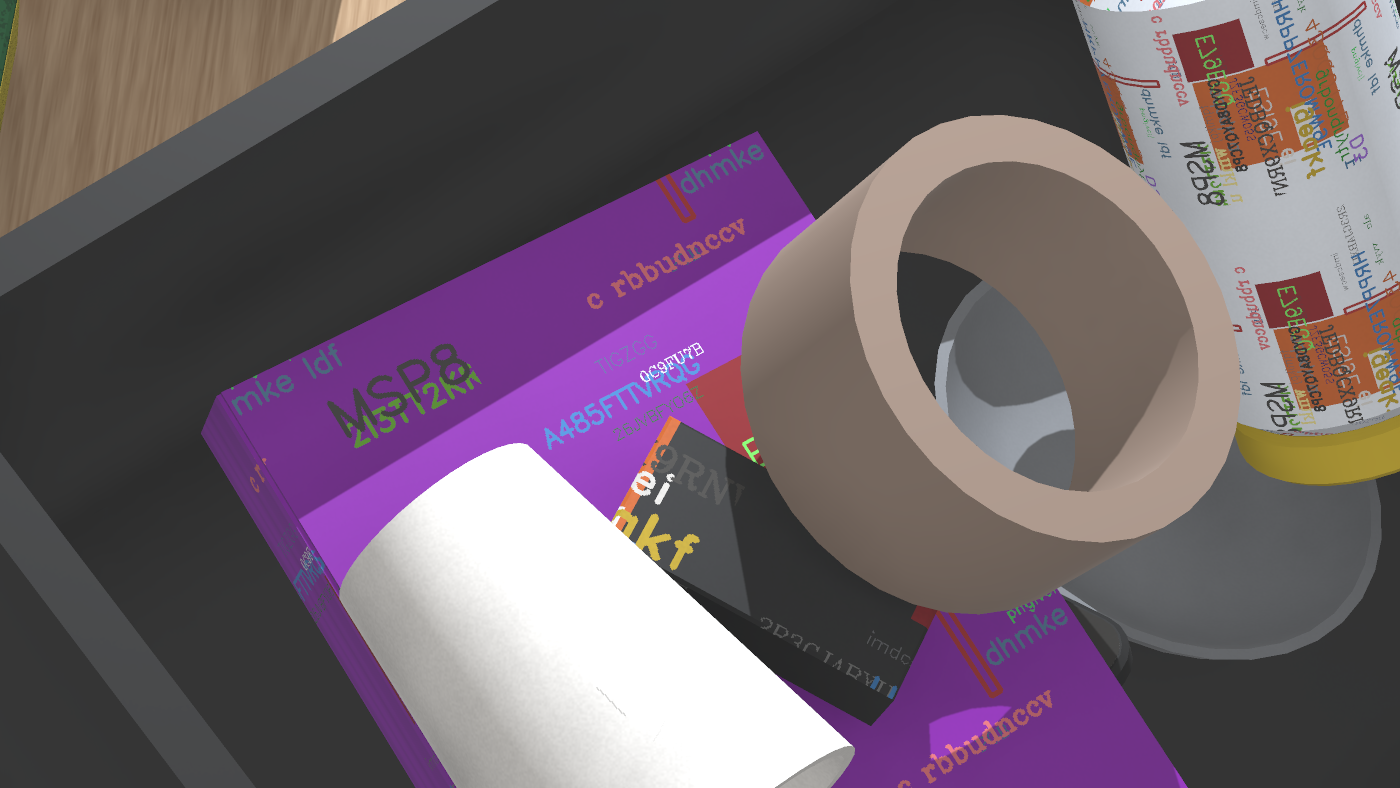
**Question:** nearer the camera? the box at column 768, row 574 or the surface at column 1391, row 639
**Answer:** box at column 768, row 574

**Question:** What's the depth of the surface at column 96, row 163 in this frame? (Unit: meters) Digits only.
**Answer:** 0.802

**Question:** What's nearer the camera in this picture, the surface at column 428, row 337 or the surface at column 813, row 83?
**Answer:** surface at column 428, row 337

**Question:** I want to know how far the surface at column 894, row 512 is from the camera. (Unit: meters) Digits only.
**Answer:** 0.637

